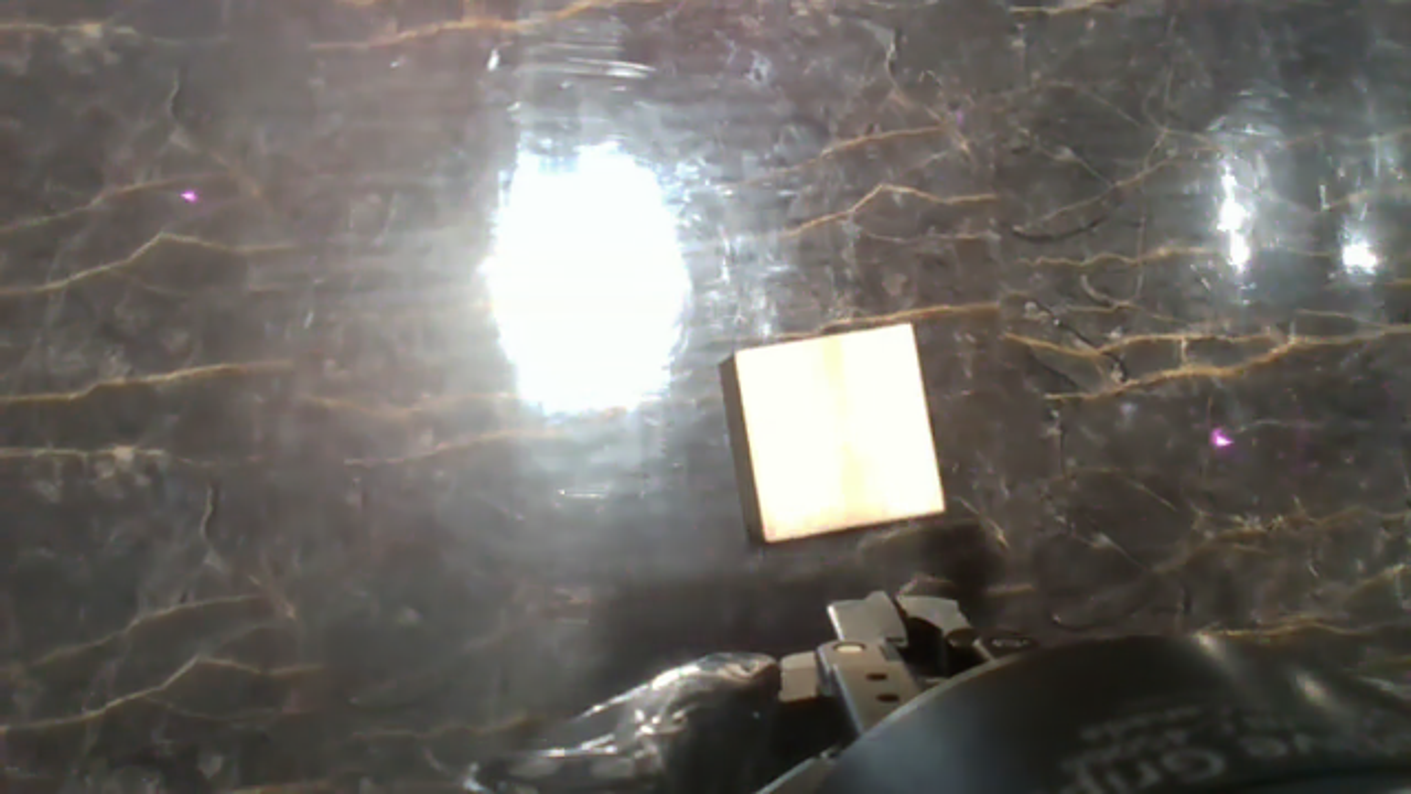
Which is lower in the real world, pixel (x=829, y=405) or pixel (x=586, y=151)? Pixel (x=586, y=151) is lower.
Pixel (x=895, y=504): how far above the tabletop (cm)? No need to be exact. It's 6cm up.
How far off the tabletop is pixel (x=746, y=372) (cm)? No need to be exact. Its height is 5cm.
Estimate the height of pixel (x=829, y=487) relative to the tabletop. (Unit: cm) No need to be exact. Its height is 6cm.
